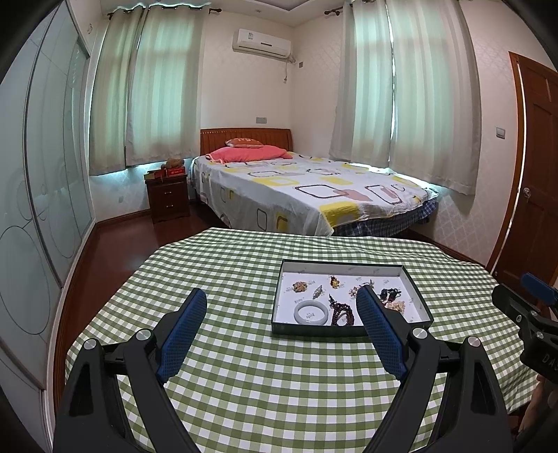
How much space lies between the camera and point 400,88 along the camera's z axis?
56.44 inches

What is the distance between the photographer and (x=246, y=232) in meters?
0.801

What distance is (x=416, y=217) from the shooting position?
1.384 metres

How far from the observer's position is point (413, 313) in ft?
1.296

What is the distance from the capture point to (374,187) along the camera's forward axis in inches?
50.67

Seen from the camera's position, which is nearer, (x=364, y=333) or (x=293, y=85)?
(x=364, y=333)

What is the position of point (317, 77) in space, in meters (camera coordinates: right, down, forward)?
(0.465, -2.072, 2.277)

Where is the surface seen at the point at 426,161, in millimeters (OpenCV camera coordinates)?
(1243, -618, 1462)

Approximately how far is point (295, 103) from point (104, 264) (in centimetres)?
307.2

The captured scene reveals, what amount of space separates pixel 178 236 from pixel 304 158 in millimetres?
1745

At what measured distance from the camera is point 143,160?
6.232ft

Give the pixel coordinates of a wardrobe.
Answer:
[42, 195]

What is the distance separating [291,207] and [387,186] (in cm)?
85.7

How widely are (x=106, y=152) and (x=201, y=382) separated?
2.457 m

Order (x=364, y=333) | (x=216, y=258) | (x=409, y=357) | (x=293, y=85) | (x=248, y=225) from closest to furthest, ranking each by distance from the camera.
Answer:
(x=409, y=357), (x=364, y=333), (x=216, y=258), (x=248, y=225), (x=293, y=85)

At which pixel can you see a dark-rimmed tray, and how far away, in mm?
[349,329], 344 mm

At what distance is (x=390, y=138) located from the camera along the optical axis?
176.7 centimetres

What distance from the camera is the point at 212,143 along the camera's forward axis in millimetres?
2346

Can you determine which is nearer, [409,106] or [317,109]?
[409,106]

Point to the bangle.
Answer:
[311,312]
